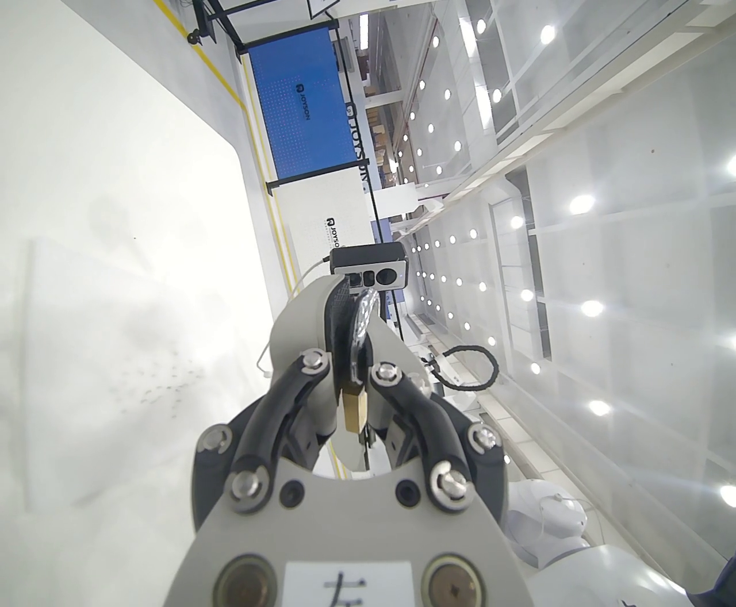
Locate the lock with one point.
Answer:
[356, 410]

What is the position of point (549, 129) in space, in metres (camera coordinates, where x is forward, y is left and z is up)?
(3.551, -2.596, 2.358)

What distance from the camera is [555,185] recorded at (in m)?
3.997

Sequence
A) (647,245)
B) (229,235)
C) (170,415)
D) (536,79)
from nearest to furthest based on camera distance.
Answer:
(170,415)
(229,235)
(647,245)
(536,79)

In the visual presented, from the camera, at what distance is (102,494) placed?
21.1 centimetres

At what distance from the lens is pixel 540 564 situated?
15.78 inches

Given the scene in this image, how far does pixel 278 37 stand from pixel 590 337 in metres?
5.502

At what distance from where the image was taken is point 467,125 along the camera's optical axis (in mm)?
4725

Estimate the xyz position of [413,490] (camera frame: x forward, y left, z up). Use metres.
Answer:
(0.062, -0.013, -0.043)

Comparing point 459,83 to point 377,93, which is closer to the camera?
point 459,83

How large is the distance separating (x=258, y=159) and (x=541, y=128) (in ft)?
12.133

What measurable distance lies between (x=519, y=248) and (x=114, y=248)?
5.767 meters

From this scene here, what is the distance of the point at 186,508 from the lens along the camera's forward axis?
302 millimetres

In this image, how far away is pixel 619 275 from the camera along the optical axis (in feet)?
11.273

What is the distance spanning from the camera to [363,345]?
11.7 centimetres

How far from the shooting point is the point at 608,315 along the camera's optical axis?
3.685m

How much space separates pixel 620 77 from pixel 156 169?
4471 mm

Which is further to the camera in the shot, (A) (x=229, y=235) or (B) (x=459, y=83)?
(B) (x=459, y=83)
